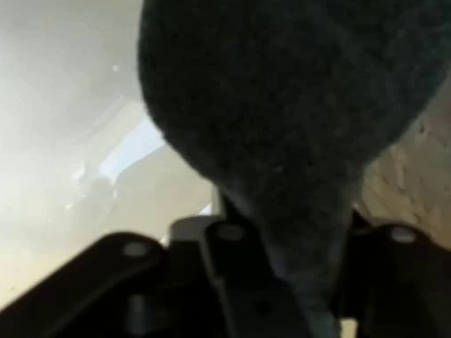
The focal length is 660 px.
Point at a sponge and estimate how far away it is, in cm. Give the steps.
Location: (310, 20)
Edges: (142, 14), (393, 141)
Apparent size = √((393 − 142)² + (141 − 14)²) = 281 px
Real size ≈ 5.7 cm
Depth = focal length × real size / apparent size = 660 × 5.7 / 281 = 13.4 cm
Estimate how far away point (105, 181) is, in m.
0.241
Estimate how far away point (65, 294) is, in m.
0.106
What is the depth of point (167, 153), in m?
0.241
